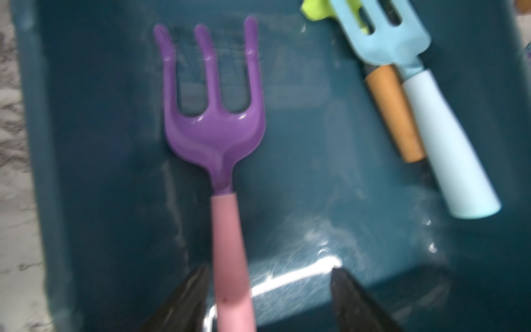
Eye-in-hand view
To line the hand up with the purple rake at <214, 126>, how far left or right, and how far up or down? left 3.9 cm, then up 5.4 cm
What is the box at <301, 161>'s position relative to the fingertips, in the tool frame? right 2.7 cm, then up 2.5 cm, then forward 7.6 cm
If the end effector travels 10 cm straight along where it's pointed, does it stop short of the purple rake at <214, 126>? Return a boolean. false
